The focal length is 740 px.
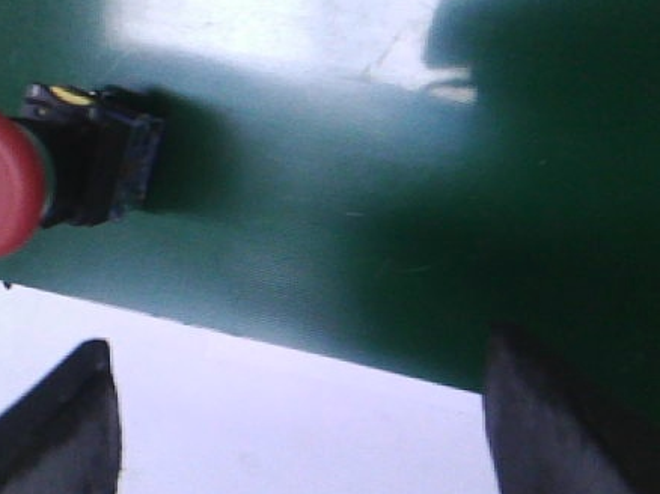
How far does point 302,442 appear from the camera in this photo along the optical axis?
33.4cm

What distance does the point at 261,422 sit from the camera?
1.105ft

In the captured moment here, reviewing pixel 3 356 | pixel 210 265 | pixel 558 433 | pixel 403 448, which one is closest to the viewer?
pixel 558 433

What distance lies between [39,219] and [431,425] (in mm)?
207

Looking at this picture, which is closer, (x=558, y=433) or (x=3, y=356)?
(x=558, y=433)

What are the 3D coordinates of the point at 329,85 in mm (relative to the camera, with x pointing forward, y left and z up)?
(221, 0, 49)

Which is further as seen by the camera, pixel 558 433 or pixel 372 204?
pixel 372 204

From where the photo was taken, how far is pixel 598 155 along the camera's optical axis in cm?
21.1

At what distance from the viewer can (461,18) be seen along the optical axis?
8.21 inches

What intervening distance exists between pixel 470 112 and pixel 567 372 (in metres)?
0.128

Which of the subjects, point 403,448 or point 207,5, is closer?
point 207,5

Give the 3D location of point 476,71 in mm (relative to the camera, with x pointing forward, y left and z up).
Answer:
(211, -42, 50)

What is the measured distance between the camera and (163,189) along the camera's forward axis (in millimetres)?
241

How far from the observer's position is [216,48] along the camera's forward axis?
0.225m

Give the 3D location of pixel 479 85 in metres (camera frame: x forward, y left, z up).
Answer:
(0.212, -0.043, 0.046)

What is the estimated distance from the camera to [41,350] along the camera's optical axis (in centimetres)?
35.7

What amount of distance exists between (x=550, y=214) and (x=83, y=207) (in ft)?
0.431

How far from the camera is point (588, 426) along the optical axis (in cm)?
8.6

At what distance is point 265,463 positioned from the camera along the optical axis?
341mm

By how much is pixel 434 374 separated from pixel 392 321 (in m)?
0.021

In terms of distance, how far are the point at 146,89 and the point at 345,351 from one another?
0.348 ft

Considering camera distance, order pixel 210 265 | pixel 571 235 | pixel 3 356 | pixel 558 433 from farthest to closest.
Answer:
pixel 3 356 → pixel 210 265 → pixel 571 235 → pixel 558 433

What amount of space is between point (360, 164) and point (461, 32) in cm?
4.8
